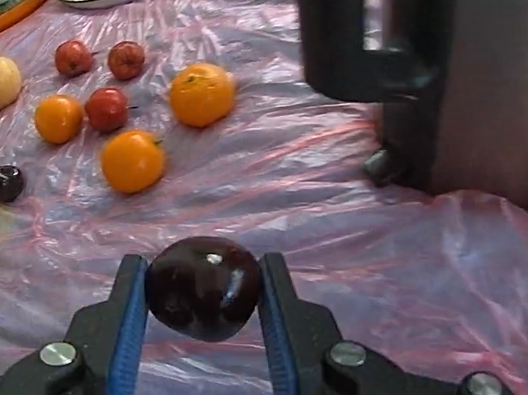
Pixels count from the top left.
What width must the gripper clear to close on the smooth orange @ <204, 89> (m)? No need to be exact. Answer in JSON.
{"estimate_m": 0.04}

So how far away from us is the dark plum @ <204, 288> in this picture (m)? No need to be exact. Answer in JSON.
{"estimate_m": 0.10}

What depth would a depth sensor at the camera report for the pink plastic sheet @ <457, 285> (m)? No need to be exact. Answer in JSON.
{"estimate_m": 0.18}

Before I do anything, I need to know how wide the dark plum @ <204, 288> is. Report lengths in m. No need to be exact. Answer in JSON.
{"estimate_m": 0.03}

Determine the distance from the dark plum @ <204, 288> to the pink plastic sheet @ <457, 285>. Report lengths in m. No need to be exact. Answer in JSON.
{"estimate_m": 0.14}

